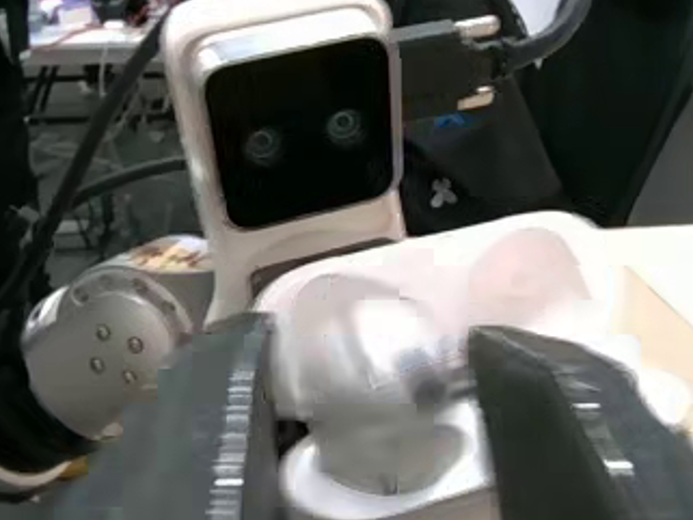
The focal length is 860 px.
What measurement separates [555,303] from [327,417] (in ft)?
0.13

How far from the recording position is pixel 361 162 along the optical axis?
184 mm

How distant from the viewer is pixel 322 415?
116mm

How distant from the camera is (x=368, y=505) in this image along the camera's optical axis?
4.08 inches

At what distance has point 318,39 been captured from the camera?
6.62 inches

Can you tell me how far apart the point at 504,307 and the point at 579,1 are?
0.356 feet

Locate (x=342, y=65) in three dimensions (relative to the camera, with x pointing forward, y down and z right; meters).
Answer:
(0.172, -0.039, -0.001)

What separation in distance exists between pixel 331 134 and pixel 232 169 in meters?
0.02

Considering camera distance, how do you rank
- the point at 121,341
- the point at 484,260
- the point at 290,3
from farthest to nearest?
the point at 121,341 → the point at 290,3 → the point at 484,260

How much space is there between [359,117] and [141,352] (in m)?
0.12

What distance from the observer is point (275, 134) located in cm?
17.5

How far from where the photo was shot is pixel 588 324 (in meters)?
0.13

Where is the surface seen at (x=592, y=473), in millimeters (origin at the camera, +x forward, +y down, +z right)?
(68, 17, 20)

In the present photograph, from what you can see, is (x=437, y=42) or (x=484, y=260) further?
(x=437, y=42)

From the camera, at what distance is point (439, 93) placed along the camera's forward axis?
0.19 meters

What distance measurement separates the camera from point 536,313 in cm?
12.9

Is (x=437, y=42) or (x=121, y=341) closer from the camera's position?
(x=437, y=42)

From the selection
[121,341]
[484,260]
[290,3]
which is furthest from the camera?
[121,341]

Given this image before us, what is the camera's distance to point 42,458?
11.69 inches

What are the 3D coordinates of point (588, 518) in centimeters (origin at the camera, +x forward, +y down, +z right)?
(6.7, 2.1, 1.9)

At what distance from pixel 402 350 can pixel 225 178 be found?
0.08 metres
